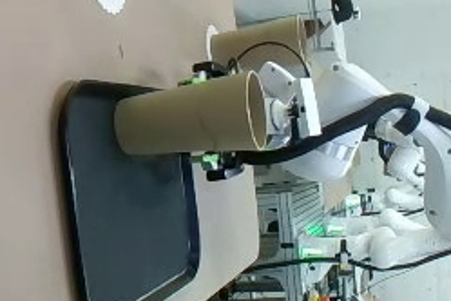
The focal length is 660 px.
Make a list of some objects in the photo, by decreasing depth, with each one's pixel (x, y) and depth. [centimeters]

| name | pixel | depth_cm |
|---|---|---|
| brown cardboard tube | [283, 40] | 103.1 |
| brown cardboard tube | [229, 113] | 66.3 |

